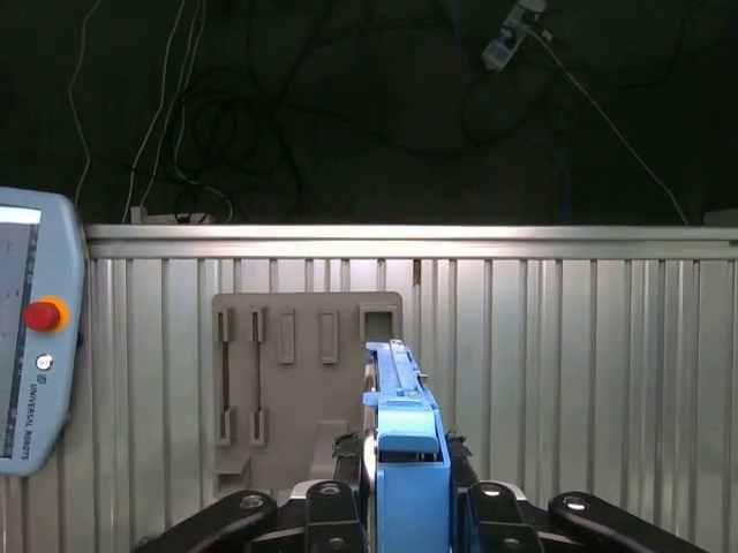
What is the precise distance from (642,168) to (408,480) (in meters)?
1.490

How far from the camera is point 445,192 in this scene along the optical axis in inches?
52.14

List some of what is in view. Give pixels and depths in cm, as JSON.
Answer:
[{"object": "grey holder plate", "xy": [306, 369], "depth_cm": 49.6}, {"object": "teach pendant", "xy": [35, 334], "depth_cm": 46.2}, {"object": "ribbed metal table", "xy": [577, 381], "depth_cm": 51.2}, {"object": "disk", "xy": [398, 432], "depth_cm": 13.0}]

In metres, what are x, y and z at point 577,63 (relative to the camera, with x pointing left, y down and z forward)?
(-0.603, -0.632, 1.307)

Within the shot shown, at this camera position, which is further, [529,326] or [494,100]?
[494,100]

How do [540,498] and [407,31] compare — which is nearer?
[540,498]

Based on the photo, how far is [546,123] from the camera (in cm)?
131.4

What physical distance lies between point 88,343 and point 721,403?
71.7 centimetres

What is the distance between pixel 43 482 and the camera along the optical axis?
1.650 ft

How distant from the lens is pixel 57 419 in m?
0.468

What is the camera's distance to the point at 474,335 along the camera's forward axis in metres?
0.509

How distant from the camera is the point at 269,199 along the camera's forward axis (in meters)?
1.330

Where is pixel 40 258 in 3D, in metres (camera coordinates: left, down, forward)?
(0.334, -0.024, 0.460)

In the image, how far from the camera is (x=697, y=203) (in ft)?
4.367

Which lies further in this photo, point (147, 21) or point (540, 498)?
point (147, 21)

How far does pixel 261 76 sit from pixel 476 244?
1067mm

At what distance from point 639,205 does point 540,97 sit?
43.1 centimetres

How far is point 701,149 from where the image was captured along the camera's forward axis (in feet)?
4.355
